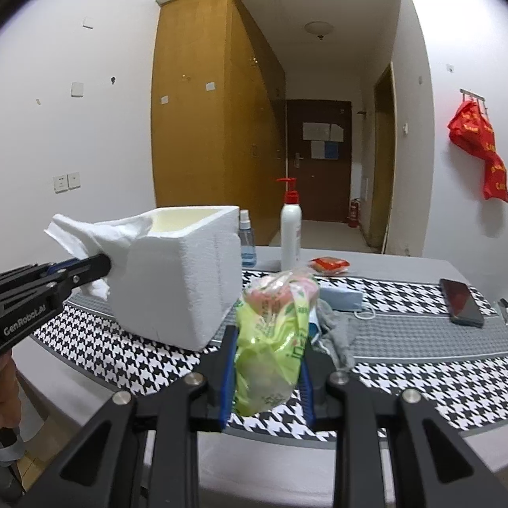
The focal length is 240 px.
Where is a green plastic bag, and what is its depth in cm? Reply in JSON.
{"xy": [275, 307], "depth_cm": 11.4}
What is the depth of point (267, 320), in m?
0.11
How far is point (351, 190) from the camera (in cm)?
362.7
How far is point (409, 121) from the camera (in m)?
1.30
